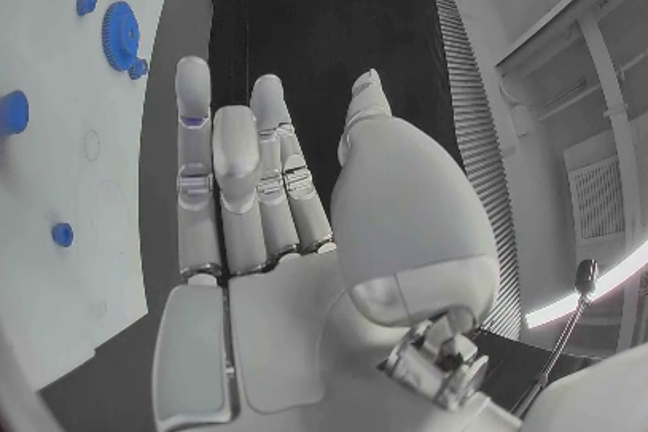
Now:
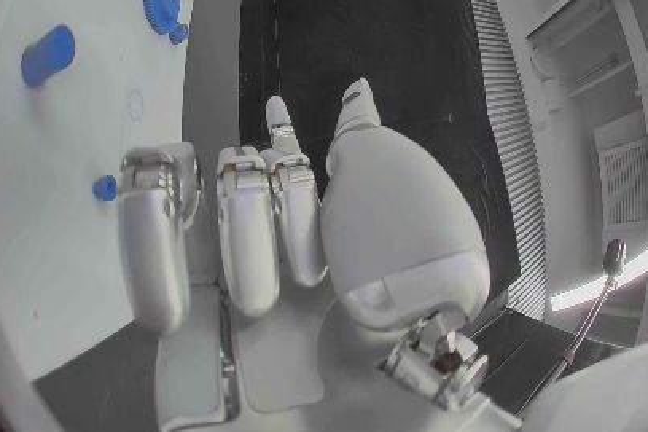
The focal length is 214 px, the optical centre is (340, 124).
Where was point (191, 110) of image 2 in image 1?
[151, 146]
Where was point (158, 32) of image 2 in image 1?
[116, 69]
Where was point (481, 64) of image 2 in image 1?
[451, 93]
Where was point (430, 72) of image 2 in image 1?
[400, 103]
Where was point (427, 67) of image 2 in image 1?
[396, 98]
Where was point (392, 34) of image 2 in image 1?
[362, 65]
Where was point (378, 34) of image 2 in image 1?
[348, 65]
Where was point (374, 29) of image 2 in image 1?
[345, 60]
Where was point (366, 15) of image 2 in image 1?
[337, 45]
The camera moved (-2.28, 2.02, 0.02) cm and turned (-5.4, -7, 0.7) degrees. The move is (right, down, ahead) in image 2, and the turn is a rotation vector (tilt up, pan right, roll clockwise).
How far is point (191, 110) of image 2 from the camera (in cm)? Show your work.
In image 1: (151, 146)
Lens distortion: too large to triangulate
Estimated depth ~ 27.2 cm
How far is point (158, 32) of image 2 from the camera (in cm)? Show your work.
In image 1: (116, 69)
Lens distortion: too large to triangulate
Estimated depth ~ 17.8 cm
